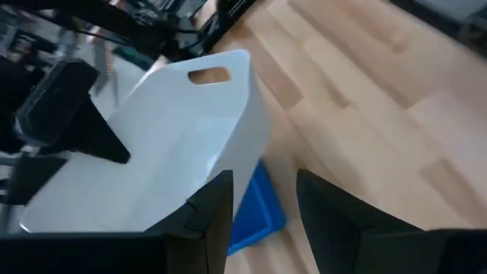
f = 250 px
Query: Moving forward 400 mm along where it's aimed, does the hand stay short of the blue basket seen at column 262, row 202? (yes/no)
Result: No
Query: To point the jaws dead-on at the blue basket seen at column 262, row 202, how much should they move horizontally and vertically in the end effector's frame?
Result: Right 13 mm / down 142 mm
